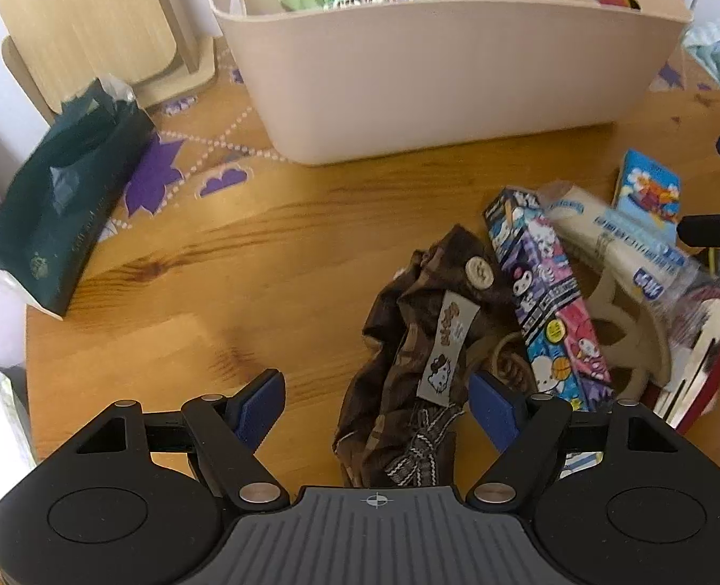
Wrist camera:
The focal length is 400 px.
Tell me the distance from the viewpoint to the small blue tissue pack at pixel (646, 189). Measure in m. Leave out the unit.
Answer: 0.201
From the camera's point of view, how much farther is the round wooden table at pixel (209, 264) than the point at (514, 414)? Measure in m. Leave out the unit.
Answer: 0.144
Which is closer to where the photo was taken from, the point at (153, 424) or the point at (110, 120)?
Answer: point at (153, 424)
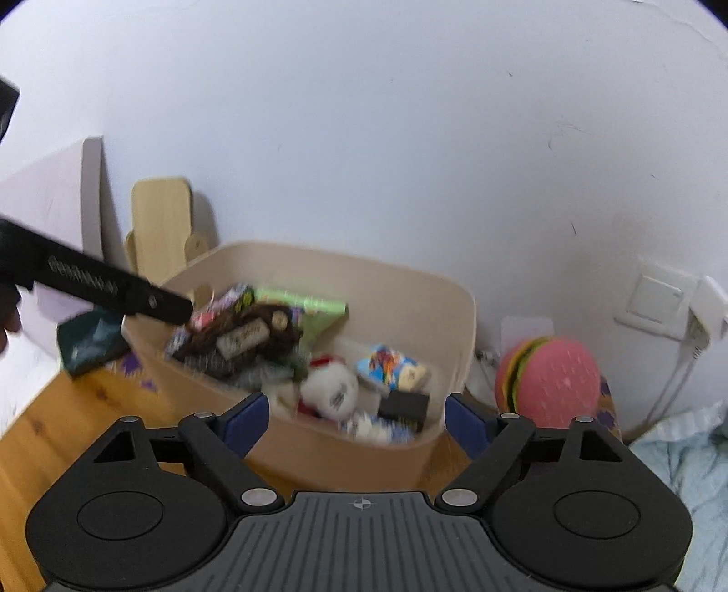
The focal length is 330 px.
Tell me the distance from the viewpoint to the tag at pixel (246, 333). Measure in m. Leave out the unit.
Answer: 0.286
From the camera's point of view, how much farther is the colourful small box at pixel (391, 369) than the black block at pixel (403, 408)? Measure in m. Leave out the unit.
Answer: 0.051
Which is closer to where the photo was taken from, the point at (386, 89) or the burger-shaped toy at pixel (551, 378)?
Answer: burger-shaped toy at pixel (551, 378)
